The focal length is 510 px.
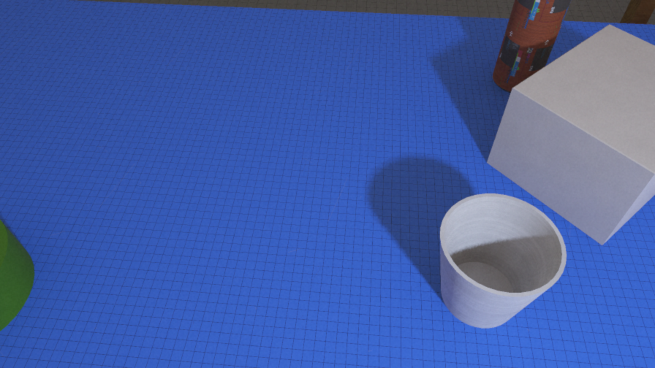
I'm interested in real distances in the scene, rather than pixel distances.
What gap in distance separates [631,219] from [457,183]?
0.162m

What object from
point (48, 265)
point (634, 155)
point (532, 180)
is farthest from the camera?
point (532, 180)

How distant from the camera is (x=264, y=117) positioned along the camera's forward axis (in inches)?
22.44

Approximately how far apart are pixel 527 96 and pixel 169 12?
50.4cm

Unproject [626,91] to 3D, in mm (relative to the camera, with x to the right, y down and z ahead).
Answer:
(260, -80, 443)

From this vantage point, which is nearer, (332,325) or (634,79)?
(332,325)

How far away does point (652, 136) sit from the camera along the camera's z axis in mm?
407

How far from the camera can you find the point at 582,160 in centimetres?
42.8

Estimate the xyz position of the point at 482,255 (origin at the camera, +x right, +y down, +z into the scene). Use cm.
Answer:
(13.3, 6.2, 43.7)

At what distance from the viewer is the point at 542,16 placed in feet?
1.679

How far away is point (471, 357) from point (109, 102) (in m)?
0.472

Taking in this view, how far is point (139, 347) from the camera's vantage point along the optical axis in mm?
400

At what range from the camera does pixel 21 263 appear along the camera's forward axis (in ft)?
1.387

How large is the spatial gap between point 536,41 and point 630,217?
201mm

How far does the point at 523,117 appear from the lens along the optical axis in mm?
455

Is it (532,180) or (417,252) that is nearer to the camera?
(417,252)

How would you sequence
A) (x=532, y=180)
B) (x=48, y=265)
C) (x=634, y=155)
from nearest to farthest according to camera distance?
(x=634, y=155) → (x=48, y=265) → (x=532, y=180)

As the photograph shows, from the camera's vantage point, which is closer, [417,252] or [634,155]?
[634,155]

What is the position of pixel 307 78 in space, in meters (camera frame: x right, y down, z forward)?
(-0.024, -0.128, 0.615)

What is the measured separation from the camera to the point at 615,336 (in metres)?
0.403

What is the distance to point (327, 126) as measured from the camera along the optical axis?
1.838 ft

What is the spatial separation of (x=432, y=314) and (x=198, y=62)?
420 millimetres

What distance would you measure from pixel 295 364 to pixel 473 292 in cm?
14.5
